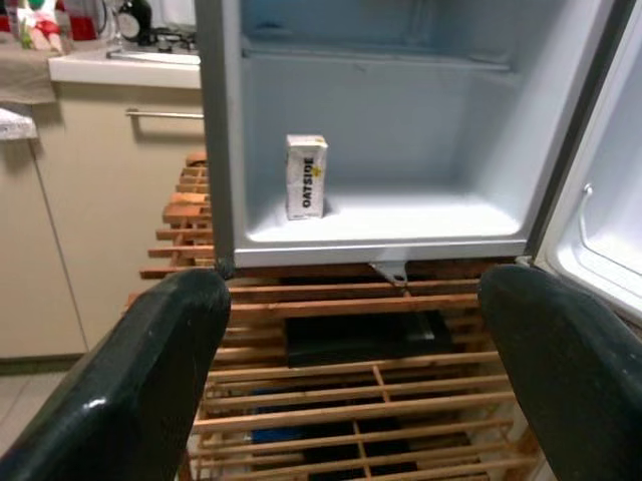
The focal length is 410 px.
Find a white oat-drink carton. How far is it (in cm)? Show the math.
Position in the image: (306, 149)
Edges: (306, 135), (306, 217)
Size in pixels = 217 - 135 = 82 px
Actual size ≈ 10.0 cm
Distance = focal length · actual size / size in pixels = 410 · 10.0 / 82 = 50.0 cm
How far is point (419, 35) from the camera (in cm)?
66.9
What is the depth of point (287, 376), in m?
0.578
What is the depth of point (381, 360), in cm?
58.7
